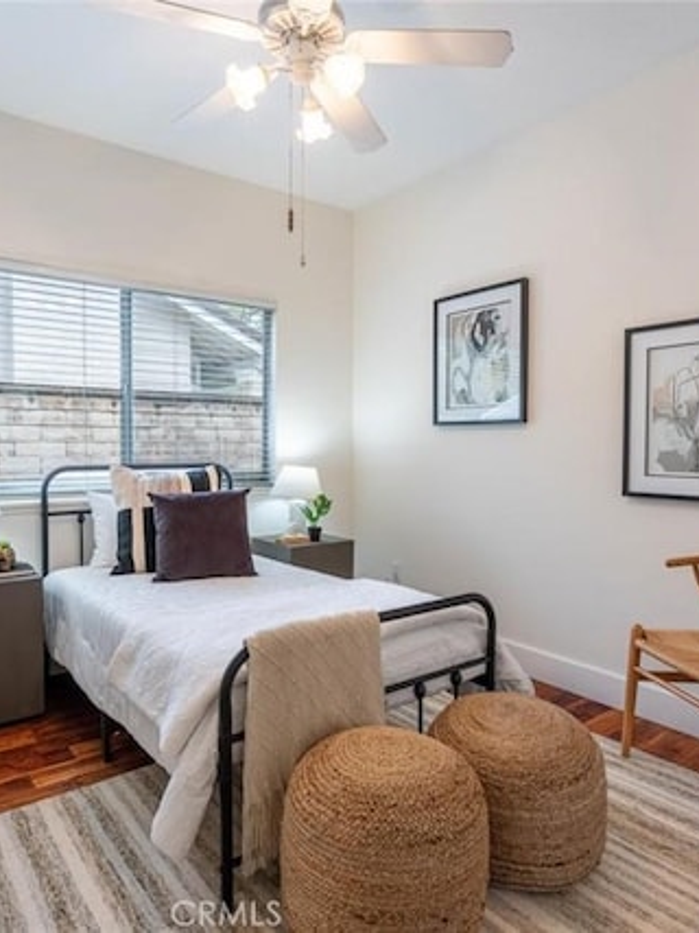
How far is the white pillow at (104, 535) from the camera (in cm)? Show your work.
Edge pixels: (101, 492), (104, 568)
Physical size ≈ 37.4 cm
Apparent size = sqrt((104 - 101)^2 + (568 - 492)^2) = 76 px
Focal length ≈ 640 px
Distance = focal length * physical size / apparent size = 640 * 37.4 / 76 = 314.9 cm
